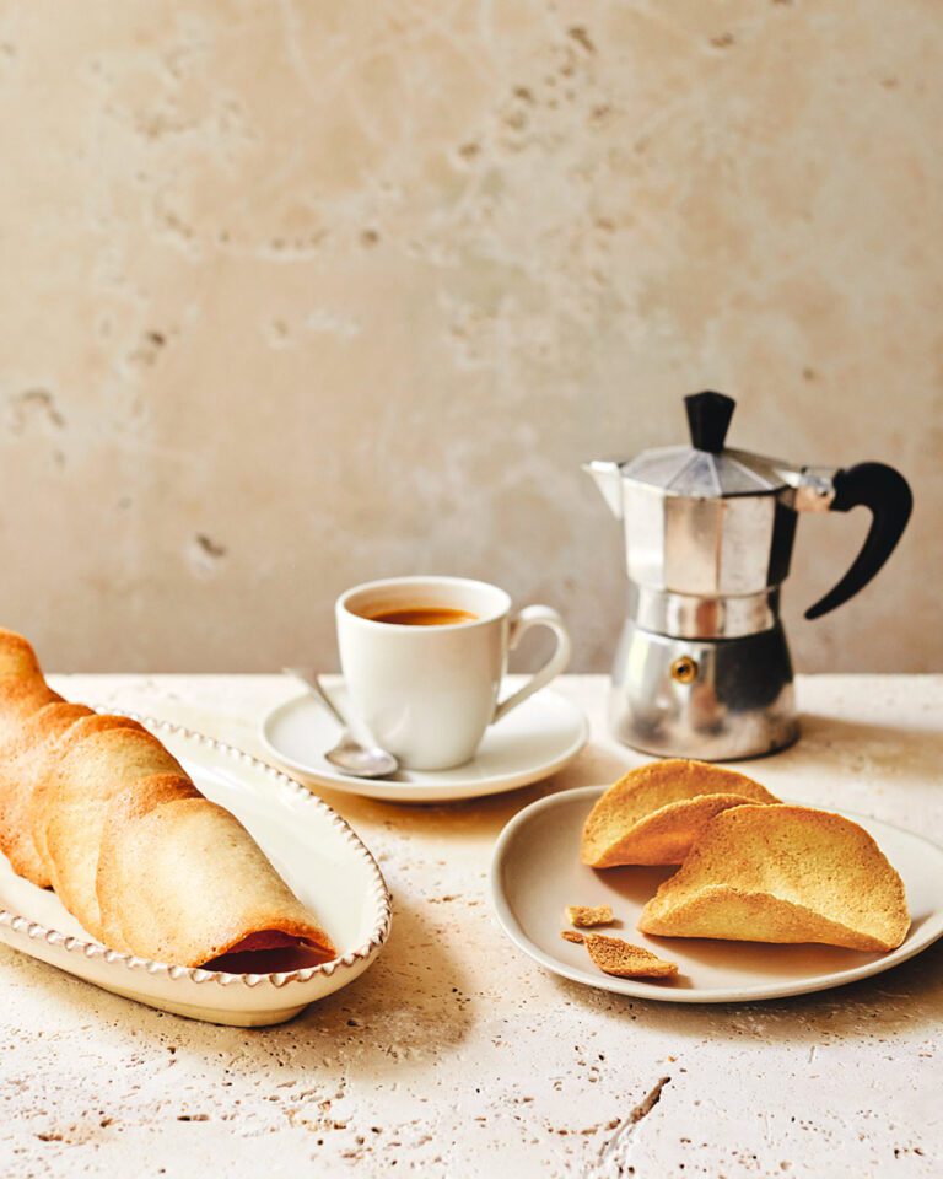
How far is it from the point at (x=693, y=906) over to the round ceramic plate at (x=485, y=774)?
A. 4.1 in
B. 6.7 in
B
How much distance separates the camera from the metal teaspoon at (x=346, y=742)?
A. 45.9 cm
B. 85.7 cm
B
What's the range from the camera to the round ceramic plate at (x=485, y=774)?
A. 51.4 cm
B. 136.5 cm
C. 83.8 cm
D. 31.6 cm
C
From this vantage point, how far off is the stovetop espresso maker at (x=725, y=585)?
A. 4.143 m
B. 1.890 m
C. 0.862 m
C
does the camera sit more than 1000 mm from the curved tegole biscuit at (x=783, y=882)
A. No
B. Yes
A
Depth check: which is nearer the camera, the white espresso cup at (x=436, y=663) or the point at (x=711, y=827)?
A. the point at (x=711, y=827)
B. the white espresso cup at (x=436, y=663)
A
